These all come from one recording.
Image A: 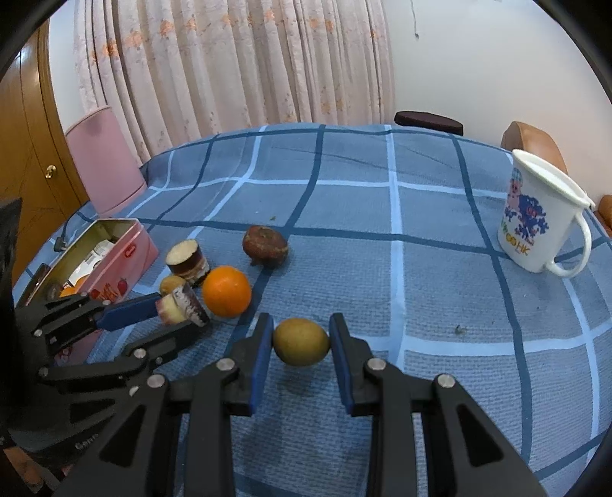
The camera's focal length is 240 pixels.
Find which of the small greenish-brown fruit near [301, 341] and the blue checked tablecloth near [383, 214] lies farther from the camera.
The blue checked tablecloth.

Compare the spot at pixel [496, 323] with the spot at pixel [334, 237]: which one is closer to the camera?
The spot at pixel [496, 323], it seems.

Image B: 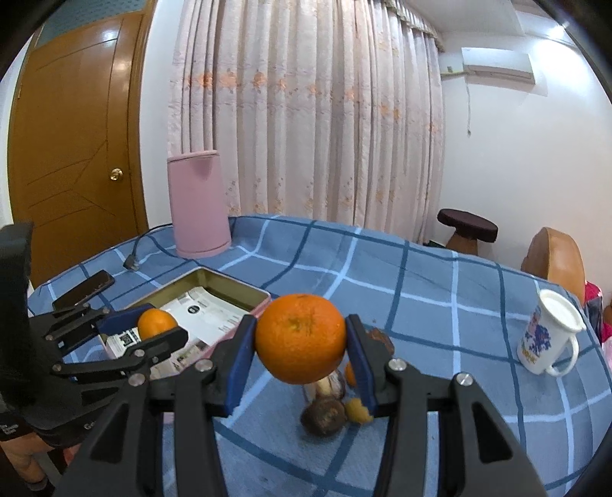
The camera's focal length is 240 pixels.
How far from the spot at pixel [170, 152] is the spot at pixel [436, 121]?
It comes to 231.2 centimeters.

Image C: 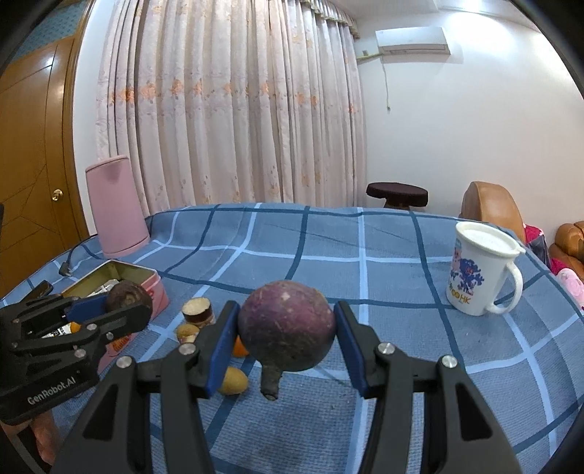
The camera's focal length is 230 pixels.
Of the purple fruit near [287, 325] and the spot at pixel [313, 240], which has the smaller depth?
The purple fruit near [287, 325] is nearer the lens.

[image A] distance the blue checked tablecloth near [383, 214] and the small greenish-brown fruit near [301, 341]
Close to 17.1 centimeters.

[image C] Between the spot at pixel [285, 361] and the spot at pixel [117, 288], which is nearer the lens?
That would be the spot at pixel [285, 361].

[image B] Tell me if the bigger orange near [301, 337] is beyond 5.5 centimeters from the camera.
Yes.

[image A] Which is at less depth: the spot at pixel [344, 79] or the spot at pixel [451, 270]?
The spot at pixel [451, 270] is in front.

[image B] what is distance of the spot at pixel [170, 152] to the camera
Depth: 83.5 centimeters.

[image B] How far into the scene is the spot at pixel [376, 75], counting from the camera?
Its depth is about 120.1 centimeters.

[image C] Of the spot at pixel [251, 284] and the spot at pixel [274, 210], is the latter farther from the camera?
Yes.

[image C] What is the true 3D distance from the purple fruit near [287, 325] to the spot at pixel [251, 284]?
About 21.8 centimeters apart.

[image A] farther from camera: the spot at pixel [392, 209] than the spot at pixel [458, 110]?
No.

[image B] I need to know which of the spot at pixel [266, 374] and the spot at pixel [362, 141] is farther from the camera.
The spot at pixel [362, 141] is deeper.

